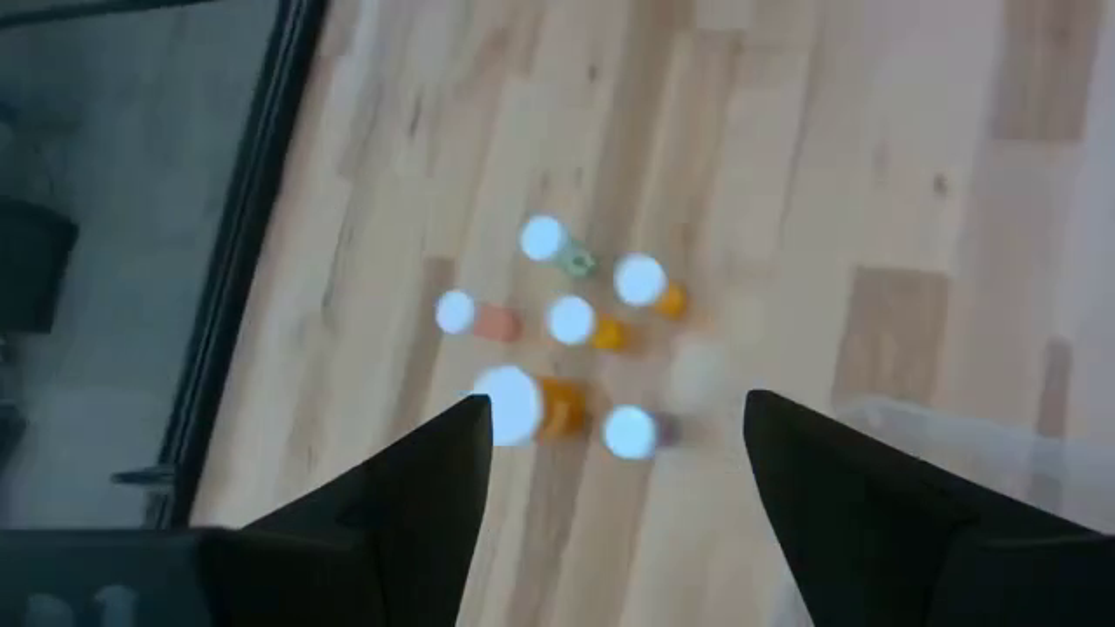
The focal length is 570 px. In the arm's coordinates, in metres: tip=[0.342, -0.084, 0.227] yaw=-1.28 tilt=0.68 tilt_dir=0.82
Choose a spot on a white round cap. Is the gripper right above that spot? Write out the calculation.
White round cap: pixel (506, 382)
Spot straight below the gripper: (740, 438)
Error right in the image: about -0.118 m
Error up in the image: about 0.031 m
Image right, in the arm's axes = (cos(yaw), sin(yaw)) = (cos(-1.28), sin(-1.28)) = (0.287, -0.958)
Image up, in the arm's axes = (-sin(yaw), cos(yaw)) = (0.958, 0.287)
Move = error right * image right + error up * image up = -0.118 * (0.287, -0.958) + 0.031 * (0.958, 0.287) = (-0.004, 0.122) m
New position = tip + move = (0.342, -0.084) + (-0.004, 0.122) = (0.338, 0.038) m
Length of the move = sqrt((-0.004)^2 + 0.122^2) = 0.122 m
Lined up (within 0.02 m)? 0.122 >= 0.02, so no
